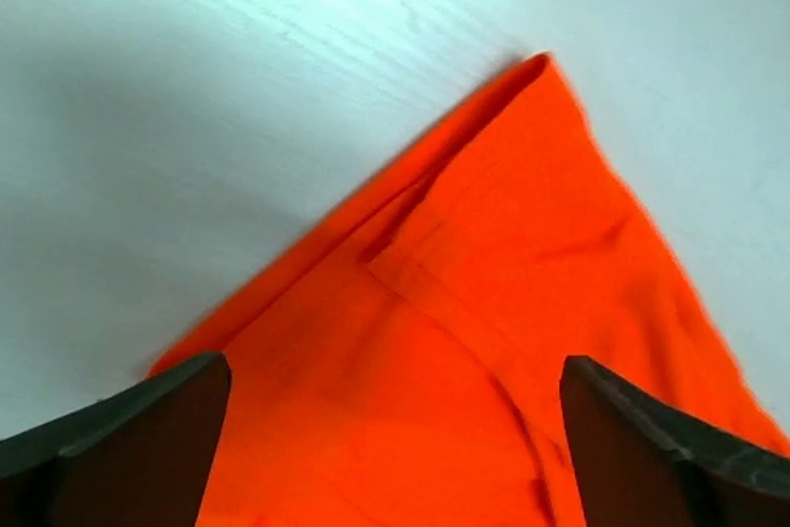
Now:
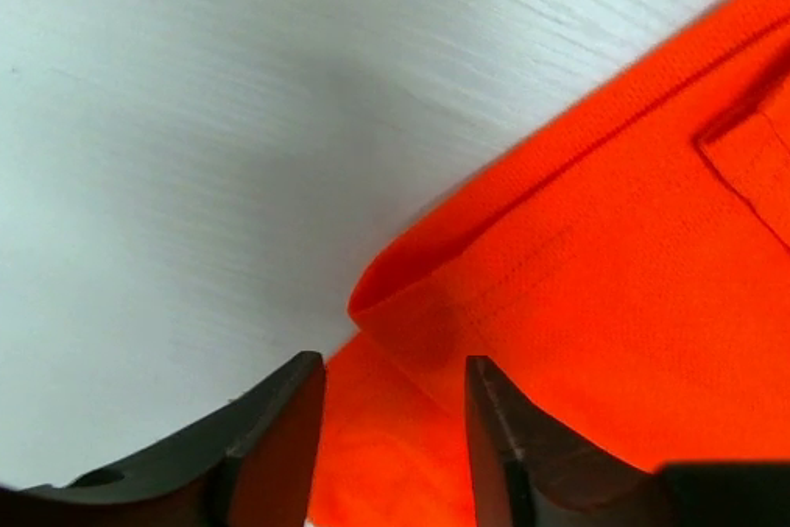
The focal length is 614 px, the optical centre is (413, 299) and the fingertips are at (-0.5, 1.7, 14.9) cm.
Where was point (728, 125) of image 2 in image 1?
[376, 252]
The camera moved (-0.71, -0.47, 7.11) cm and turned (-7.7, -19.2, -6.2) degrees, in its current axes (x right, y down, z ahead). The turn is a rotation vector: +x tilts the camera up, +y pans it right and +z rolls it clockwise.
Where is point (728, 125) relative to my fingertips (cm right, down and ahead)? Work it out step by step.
In image 1: (376, 252)
Lens distortion: small
With the camera's turn undone = (376, 252) rotated by (7.7, 19.2, 6.2) degrees = (598, 171)
Parallax in x = 598 - 728 = -130 px
Pixels from centre = 598 - 413 = 185 px
Depth = (focal length * move right - pixels from centre * move ahead) / parallax = (614 * (-0.71) - 185 * 7.11) / (-130) = (-435.94 - 1315.35) / (-130) = -1751.29 / (-130) = 13.5 cm
Right of the camera = (x - centre x) * depth / focal length = (728 - 413) * 13.5 / 614 = 6.9 cm
Down from the camera = (y - centre y) * depth / focal length = (125 - 299) * 13.5 / 614 = -3.8 cm
Offset = (right, down, depth) - fingertips = (6.9, -3.8, 13.5) - (-0.5, 1.7, 14.9) = (7.4, -5.5, -1.4) cm
Is that point where the fingertips would close? no
